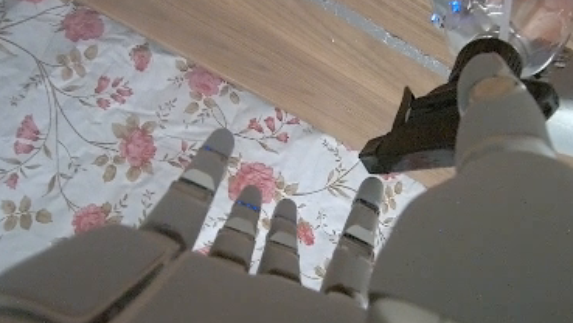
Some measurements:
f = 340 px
Tell me how far it is between the point at <11, 160> and the point at <129, 55>.
A) 6.1 centimeters
B) 23.3 centimeters
C) 11.9 centimeters
D) 45.5 centimeters
Answer: B
Tell me how far it is between the point at <48, 28> and the point at <309, 90>.
A) 42.9 centimeters
B) 93.3 centimeters
Answer: A
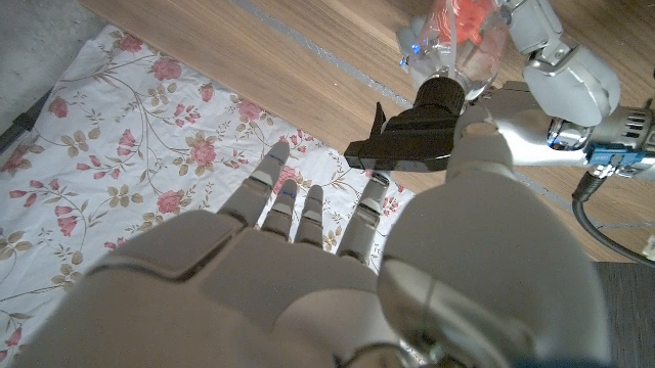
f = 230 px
Tell me how far it is between the point at <311, 163> and the point at <370, 67>.
A) 9.6 centimeters
B) 16.9 centimeters
C) 29.7 centimeters
Answer: C
Tell me how far it is between the point at <216, 188> and the point at <534, 176>.
A) 123.6 centimeters
B) 37.9 centimeters
C) 68.5 centimeters
D) 223.1 centimeters
Answer: C
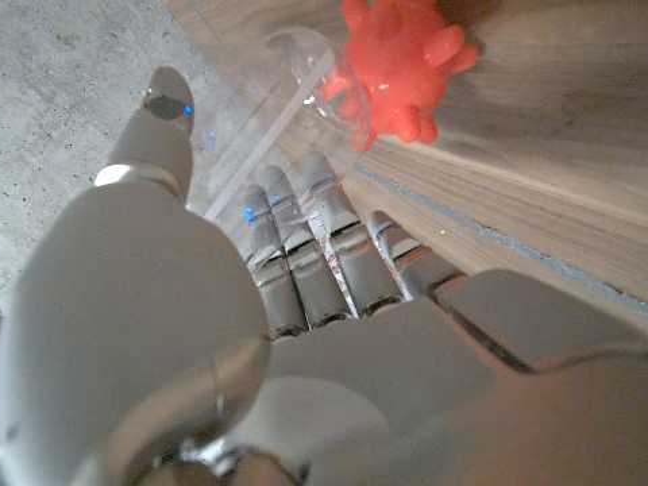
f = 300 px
Tell me how far it is between the point at <390, 151> and the point at <27, 80>.
A) 34.6 centimeters
B) 69.9 centimeters
Answer: B
Tell me how far it is between the point at <38, 35> and the point at <69, 162>.
A) 13.3 centimeters
B) 21.8 centimeters
Answer: B
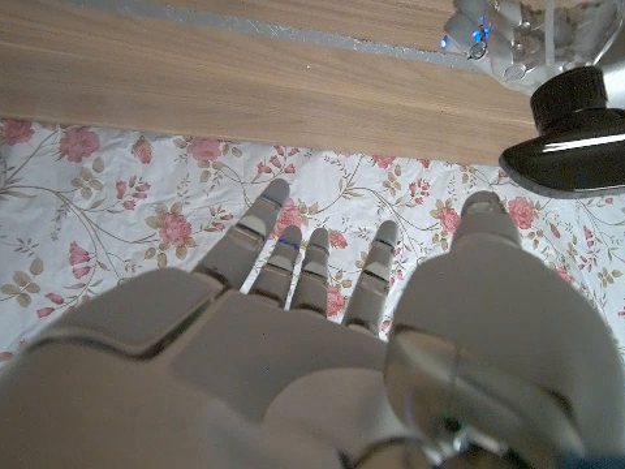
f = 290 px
Tell me how far it is between the point at <397, 215> and the point at <598, 275>.
A) 99.1 centimeters
B) 56.8 centimeters
C) 32.6 centimeters
D) 172.7 centimeters
Answer: B
Tell me how far it is between the point at <172, 194> and the point at <582, 160>.
A) 15.4 centimeters
B) 114.8 centimeters
C) 58.7 centimeters
D) 30.0 centimeters
Answer: C
